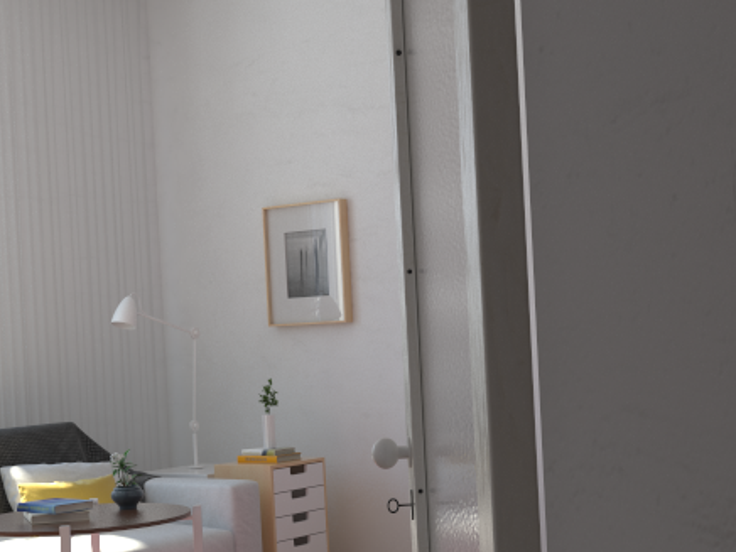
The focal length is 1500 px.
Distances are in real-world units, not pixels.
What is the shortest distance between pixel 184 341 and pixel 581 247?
252 inches

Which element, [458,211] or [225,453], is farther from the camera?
[225,453]

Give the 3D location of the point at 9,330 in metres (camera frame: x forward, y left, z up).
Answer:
(6.18, 1.48, -0.22)

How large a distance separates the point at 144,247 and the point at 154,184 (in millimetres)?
353

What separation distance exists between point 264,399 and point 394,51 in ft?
16.9

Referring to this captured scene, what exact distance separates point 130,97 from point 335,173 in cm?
108

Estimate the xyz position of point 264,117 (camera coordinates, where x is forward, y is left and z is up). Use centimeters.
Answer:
(665, 46, 70)

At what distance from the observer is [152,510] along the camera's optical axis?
13.9 feet

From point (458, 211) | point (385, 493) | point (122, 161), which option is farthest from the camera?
point (122, 161)

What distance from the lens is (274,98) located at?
261 inches

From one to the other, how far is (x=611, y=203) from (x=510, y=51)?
0.26ft

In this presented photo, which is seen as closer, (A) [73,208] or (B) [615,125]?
(B) [615,125]

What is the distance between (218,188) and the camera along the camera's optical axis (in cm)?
681

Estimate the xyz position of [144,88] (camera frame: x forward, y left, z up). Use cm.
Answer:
(702, 104, 87)

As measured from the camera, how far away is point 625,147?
60 centimetres

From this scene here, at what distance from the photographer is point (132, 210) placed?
22.2 feet

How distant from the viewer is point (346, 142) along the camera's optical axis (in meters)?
6.38

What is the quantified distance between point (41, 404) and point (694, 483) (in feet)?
19.4

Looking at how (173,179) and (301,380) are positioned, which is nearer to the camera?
(301,380)

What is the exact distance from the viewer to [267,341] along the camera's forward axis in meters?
6.64

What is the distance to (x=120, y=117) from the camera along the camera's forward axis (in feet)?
22.3

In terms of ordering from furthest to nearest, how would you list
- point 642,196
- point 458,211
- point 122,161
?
point 122,161
point 458,211
point 642,196

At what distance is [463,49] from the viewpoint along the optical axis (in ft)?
2.13
